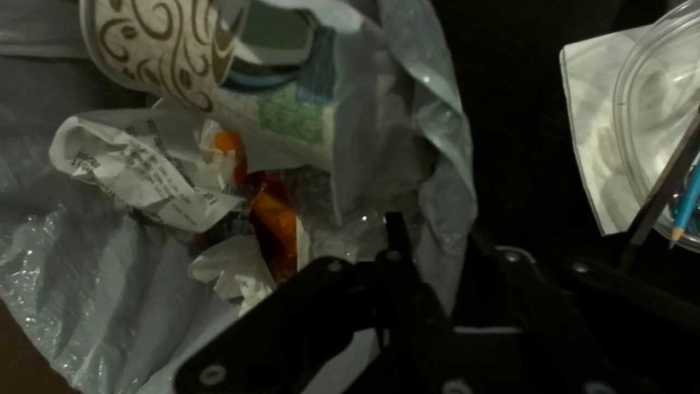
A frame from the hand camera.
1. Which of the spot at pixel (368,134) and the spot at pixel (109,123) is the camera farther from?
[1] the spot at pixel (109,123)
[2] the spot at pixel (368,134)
[1]
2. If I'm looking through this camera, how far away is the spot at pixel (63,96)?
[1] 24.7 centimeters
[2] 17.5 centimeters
[1]
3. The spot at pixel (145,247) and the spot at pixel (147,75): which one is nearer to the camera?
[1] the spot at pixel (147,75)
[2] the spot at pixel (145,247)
[1]
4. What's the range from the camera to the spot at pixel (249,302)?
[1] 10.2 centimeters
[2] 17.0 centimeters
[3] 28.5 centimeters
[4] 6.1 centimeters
[3]
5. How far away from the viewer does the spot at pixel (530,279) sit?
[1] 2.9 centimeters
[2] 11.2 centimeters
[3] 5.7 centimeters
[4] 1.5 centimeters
[2]
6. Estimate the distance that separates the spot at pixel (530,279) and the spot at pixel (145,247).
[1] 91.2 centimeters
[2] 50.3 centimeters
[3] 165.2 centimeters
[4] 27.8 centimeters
[4]
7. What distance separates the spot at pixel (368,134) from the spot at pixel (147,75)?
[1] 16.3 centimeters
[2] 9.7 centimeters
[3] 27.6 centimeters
[2]
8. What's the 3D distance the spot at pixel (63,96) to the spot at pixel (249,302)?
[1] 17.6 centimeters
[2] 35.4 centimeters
[1]
